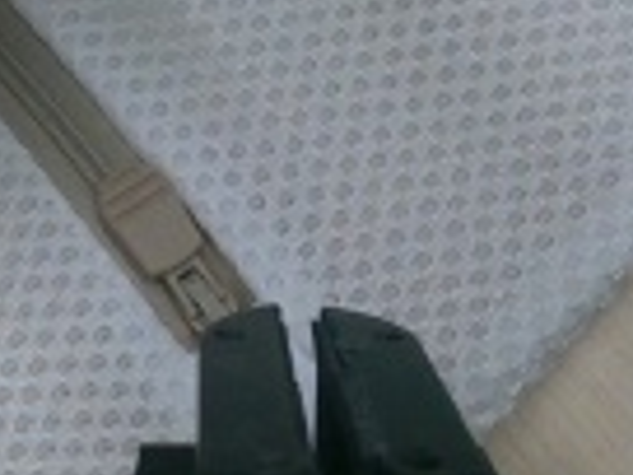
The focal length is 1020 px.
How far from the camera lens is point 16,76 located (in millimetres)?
160

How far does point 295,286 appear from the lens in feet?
0.494

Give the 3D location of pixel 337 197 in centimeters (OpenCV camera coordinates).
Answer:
(0.3, -0.6, 15.5)

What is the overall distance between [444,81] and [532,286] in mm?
34

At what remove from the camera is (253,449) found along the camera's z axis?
2.79 inches

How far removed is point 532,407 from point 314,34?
0.066 metres

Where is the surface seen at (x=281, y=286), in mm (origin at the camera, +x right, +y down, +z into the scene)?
(-6, 7, 151)

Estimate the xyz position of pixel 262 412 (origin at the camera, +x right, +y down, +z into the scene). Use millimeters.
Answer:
(-4, 13, 77)

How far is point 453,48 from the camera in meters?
0.162

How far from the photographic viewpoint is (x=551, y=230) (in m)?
0.154

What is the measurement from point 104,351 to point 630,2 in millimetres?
96

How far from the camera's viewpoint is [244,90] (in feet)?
0.524

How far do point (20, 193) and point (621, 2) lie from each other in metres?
0.097

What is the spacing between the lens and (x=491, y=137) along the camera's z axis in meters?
0.158

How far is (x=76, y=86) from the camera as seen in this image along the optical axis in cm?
15.9

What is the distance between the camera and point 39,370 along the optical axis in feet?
0.478

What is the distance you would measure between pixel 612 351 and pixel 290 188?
52 mm
